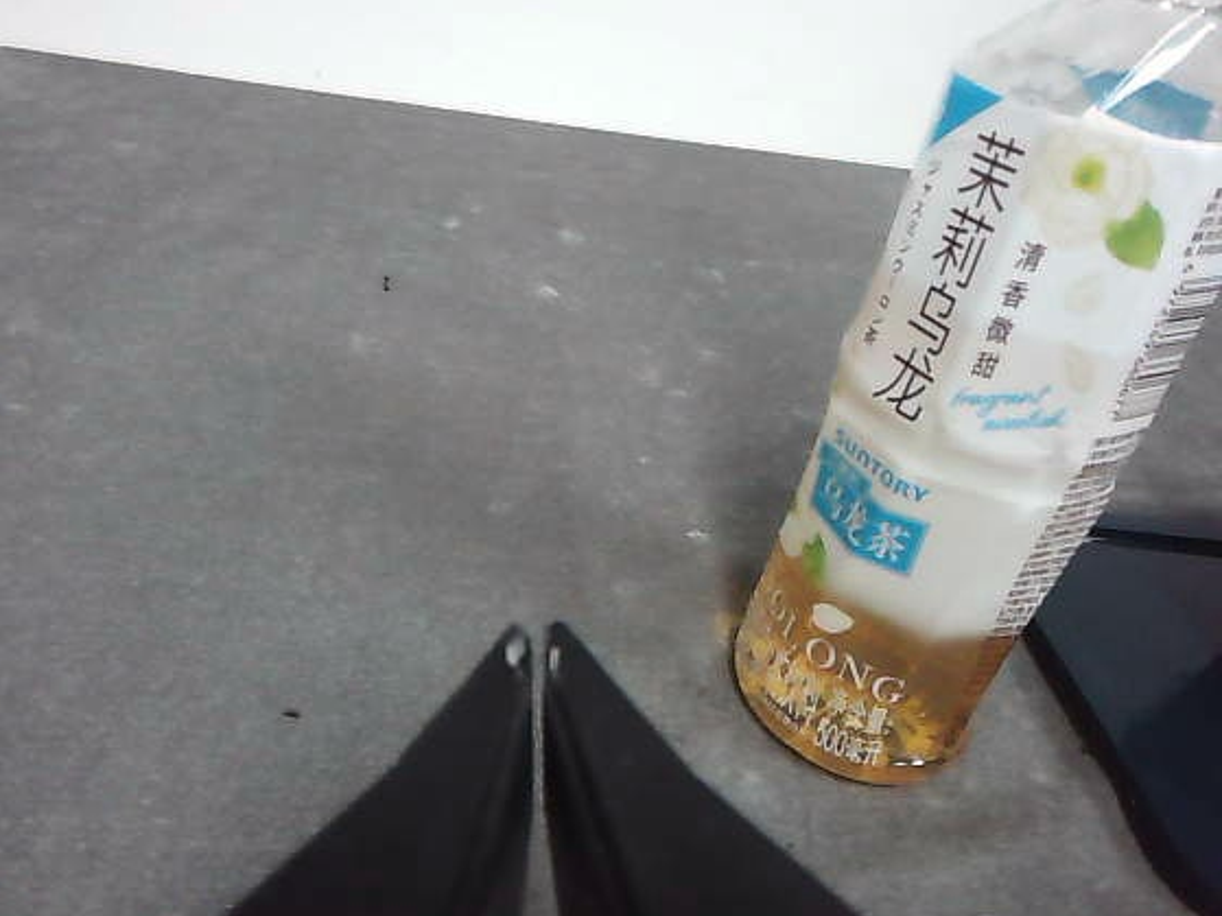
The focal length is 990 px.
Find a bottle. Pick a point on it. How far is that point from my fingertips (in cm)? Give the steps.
Where the fingertips would meet: at (546, 655), depth ≈ 12.3 cm
Bottle: at (1050, 274), depth ≈ 17.9 cm
Ahead = object depth − fingertip depth = 17.9 − 12.3 = 5.6 cm
Right of the fingertips ≈ 9.0 cm
Down from the fingertips ≈ -5.5 cm
Straight-line distance = √(ahead² + right² + down²) = √(5.6² + 9.0² + (-5.5)²) = 11.9 cm
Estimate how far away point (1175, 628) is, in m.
0.32
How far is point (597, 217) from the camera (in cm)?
56.9
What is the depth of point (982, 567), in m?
0.21
